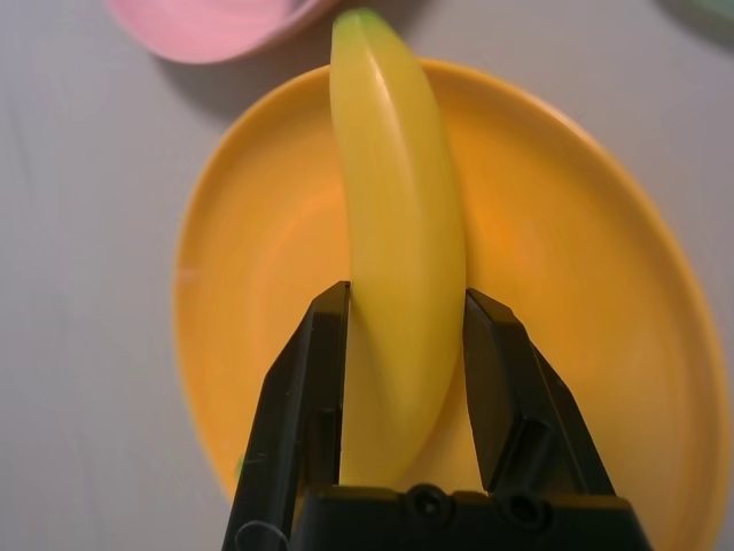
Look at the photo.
[request] What's the front-to-back distance from point <237, 408> to point <102, 253>, relative to the camera, in inches?
[reply] 3.0 in.
[request] What's the front-to-back distance from point <279, 454> to point <648, 173>, relative to the camera, in inches?
[reply] 1.5 in.
[request] What's the front-to-back distance from point <364, 129> to point <134, 170>, relative to the camera, in inches?
[reply] 5.4 in.
[request] What's the camera depth reading for point <67, 53>, in inches?
[reply] 11.0 in.
[request] Distance, point <134, 170> to point <364, 129>, in inches?
[reply] 7.6 in.
